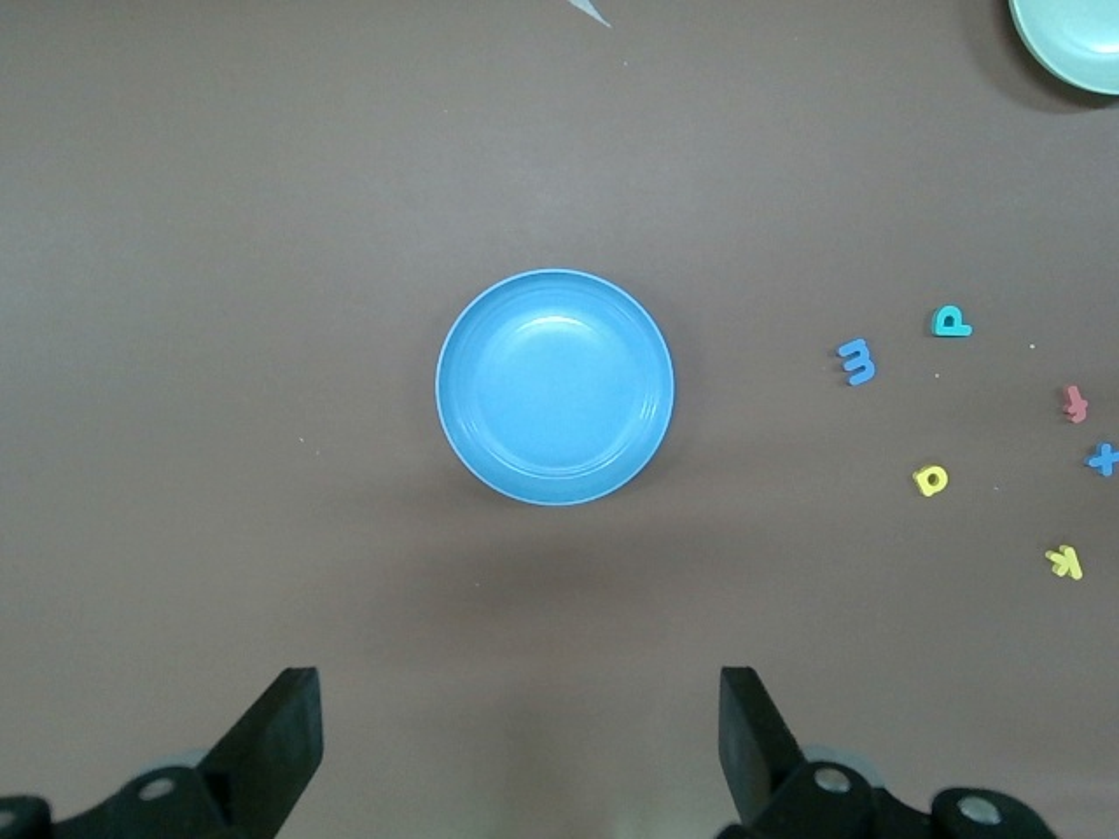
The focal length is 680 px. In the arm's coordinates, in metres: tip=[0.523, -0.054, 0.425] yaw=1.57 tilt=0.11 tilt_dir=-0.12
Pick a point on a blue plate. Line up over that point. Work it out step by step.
Blue plate: pixel (553, 376)
Going straight down, the gripper lands at: (559, 401)
Error right in the image ≈ -0.005 m
Error up in the image ≈ 0.021 m
Image right, in the arm's axes = (cos(yaw), sin(yaw)) = (cos(1.57), sin(1.57)) = (0.001, 1.000)
Image up, in the arm's axes = (-sin(yaw), cos(yaw)) = (-1.000, 0.001)
Move = error right × image right + error up × image up = -0.005 × (0.001, 1.000) + 0.021 × (-1.000, 0.001) = (-0.021, -0.005) m
New position = tip + move = (0.523, -0.054) + (-0.021, -0.005) = (0.502, -0.059) m
Distance to move = √((-0.021)² + (-0.005)²) = 0.022 m
Lined up before moving (within 0.02 m)? 0.022 ≥ 0.02, so no
